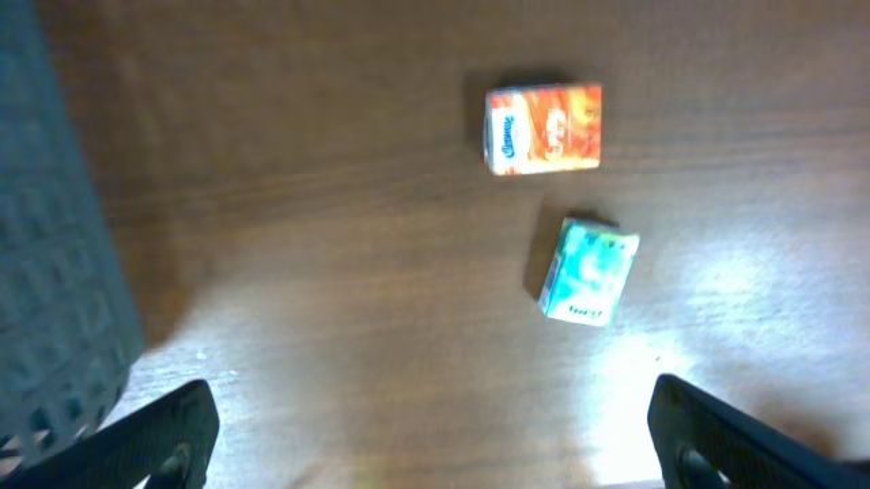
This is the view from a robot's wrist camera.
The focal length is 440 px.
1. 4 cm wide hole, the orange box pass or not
No.
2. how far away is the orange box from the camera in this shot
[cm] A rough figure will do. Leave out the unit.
30
